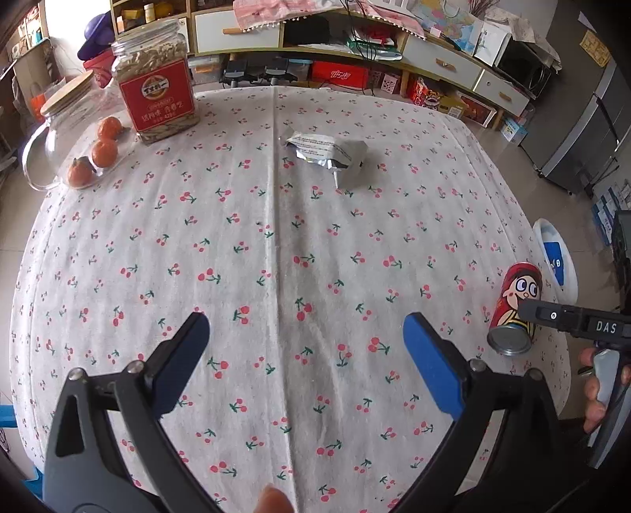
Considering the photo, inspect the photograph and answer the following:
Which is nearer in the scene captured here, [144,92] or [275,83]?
[144,92]

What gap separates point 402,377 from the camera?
0.161m

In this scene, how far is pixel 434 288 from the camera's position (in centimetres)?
20.0

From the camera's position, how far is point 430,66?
81.7 centimetres

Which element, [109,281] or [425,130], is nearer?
[109,281]

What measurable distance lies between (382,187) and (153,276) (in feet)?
0.792

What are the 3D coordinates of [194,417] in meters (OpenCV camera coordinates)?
(-0.079, 0.120, 0.128)

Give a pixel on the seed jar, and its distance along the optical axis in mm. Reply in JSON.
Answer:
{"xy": [156, 85], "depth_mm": 186}

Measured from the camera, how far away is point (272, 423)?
13.4cm

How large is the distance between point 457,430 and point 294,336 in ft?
0.449

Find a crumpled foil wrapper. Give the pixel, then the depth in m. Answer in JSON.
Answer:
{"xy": [325, 152], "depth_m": 0.219}

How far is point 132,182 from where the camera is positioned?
21.5 cm

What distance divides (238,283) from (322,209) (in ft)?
0.343

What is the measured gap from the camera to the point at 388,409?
0.148 meters

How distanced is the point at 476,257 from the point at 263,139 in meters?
0.277

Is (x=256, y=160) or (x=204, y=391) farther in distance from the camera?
(x=256, y=160)

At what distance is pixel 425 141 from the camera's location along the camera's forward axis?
0.306 meters

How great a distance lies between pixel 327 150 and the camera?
220 millimetres

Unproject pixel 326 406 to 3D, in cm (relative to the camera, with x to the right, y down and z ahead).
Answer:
(1.5, 11.2, 14.6)
